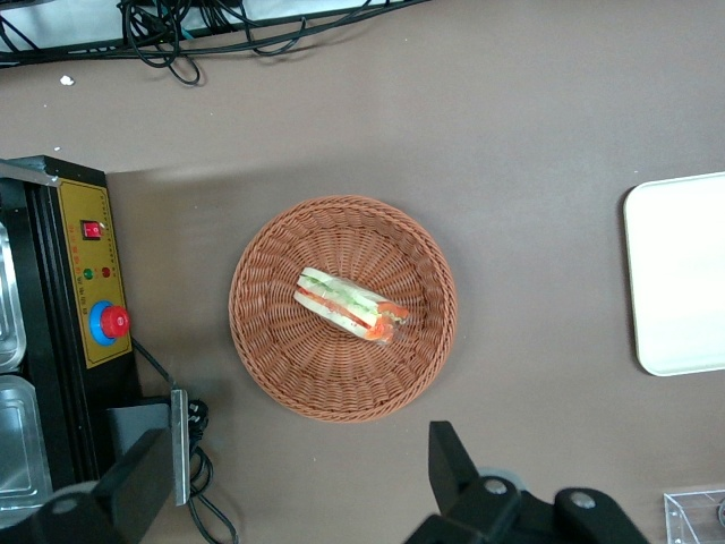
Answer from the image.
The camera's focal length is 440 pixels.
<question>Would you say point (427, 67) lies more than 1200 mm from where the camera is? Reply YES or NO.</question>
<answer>NO</answer>
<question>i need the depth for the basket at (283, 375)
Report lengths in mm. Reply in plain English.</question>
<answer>Looking through the camera, the basket at (283, 375) is about 598 mm away.</answer>
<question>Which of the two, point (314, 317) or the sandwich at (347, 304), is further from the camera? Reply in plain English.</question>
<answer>Seen from the camera, of point (314, 317) and the sandwich at (347, 304) the further one is point (314, 317).</answer>
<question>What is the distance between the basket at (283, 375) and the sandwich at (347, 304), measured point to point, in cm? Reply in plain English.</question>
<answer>The distance of the basket at (283, 375) from the sandwich at (347, 304) is about 15.6 cm.</answer>
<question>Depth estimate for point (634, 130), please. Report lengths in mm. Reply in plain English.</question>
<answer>Point (634, 130) sits 585 mm from the camera.</answer>
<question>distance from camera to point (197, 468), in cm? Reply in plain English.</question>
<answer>Looking through the camera, point (197, 468) is about 63.2 cm away.</answer>
